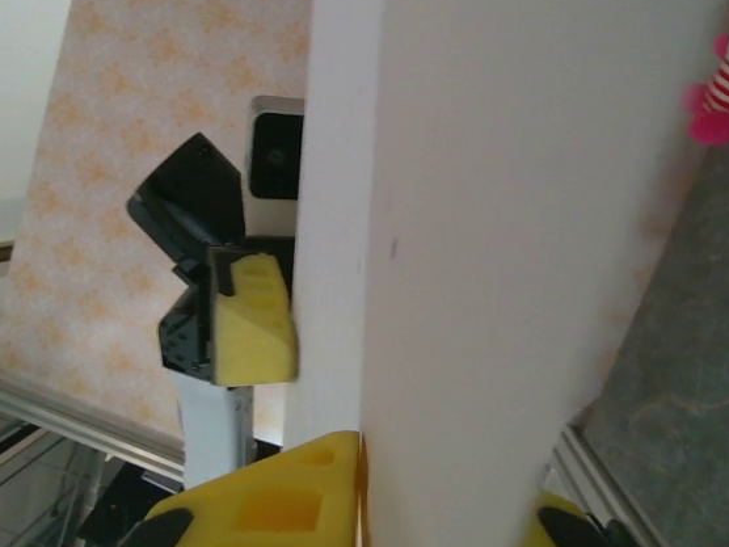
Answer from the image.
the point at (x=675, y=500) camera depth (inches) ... 19.9
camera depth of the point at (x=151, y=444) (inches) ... 32.7
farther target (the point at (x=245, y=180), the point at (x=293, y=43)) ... point at (x=293, y=43)
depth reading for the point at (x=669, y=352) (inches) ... 23.6
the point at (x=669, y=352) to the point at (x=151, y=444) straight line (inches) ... 30.0
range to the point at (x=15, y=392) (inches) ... 32.7
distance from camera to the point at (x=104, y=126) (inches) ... 30.0
